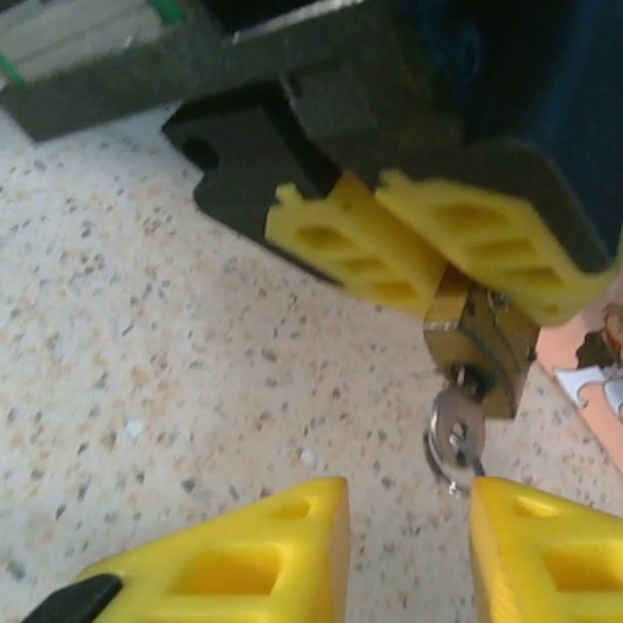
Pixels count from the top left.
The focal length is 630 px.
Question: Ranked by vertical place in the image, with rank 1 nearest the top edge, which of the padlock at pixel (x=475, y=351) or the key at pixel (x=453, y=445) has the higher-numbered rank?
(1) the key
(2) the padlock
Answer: 1

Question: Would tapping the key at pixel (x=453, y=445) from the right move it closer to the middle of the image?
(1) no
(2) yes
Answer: 2

